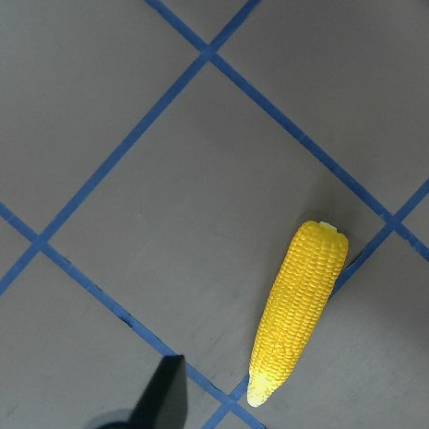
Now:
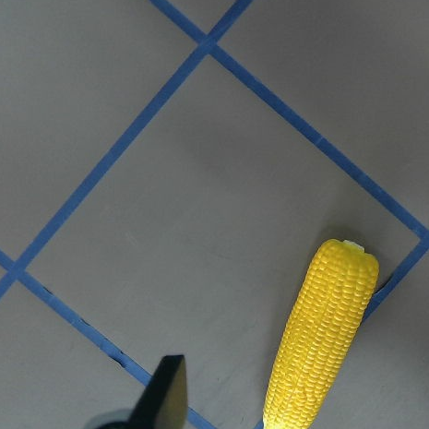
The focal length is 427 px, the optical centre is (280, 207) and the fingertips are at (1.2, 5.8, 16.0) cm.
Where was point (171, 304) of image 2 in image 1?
[172, 274]
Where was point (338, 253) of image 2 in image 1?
[314, 231]
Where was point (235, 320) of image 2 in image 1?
[227, 288]
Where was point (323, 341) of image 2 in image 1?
[300, 304]
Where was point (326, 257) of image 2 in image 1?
[304, 235]
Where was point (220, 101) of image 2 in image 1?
[217, 101]
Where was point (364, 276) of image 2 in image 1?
[335, 251]
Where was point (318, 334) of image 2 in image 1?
[296, 298]
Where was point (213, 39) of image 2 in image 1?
[214, 48]
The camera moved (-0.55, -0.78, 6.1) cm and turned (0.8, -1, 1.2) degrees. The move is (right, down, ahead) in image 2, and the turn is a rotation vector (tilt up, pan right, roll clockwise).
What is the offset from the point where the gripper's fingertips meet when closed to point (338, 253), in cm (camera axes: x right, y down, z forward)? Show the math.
Same point in image 1: (314, 231)
Lens distortion: small
Corrected for the turn = (314, 231) rotated by (-0.8, 1, -1.2) degrees = (322, 236)
Disparity in y = 236 - 253 = -17 px
Pixels from centre = 236 - 207 = 29 px
Depth = (focal length * move down - pixels from centre * move ahead) / disparity = (427 * (-0.78) - 29 * 6.1) / (-17) = (-333.06 - 176.9) / (-17) = -509.96 / (-17) = 30.0 cm
Right of the camera = (x - centre x) * depth / focal length = (338 - 280) * 30.0 / 427 = 4.1 cm
Down from the camera = (y - centre y) * depth / focal length = (253 - 207) * 30.0 / 427 = 3.2 cm
Offset = (right, down, depth) - fingertips = (4.1, 3.2, 30.0) - (1.2, 5.8, 16.0) = (2.9, -2.6, 14.0) cm
Would the fingertips close on that exact spot? no
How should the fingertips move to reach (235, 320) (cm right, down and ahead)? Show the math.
Same point in image 1: (227, 288)
Lens distortion: small
Corrected for the turn = (227, 288) rotated by (-0.8, 1, -1.2) degrees = (236, 295)
Disparity in y = 295 - 320 = -25 px
Pixels from centre = 295 - 207 = 88 px
Depth = (focal length * move down - pixels from centre * move ahead) / disparity = (427 * (-0.78) - 88 * 6.1) / (-25) = (-333.06 - 536.8) / (-25) = -869.86 / (-25) = 34.8 cm
Right of the camera = (x - centre x) * depth / focal length = (235 - 280) * 34.8 / 427 = -3.7 cm
Down from the camera = (y - centre y) * depth / focal length = (320 - 207) * 34.8 / 427 = 9.2 cm
Offset = (right, down, depth) - fingertips = (-3.7, 9.2, 34.8) - (1.2, 5.8, 16.0) = (-4.9, 3.4, 18.8) cm
Would the fingertips close on that exact spot? no
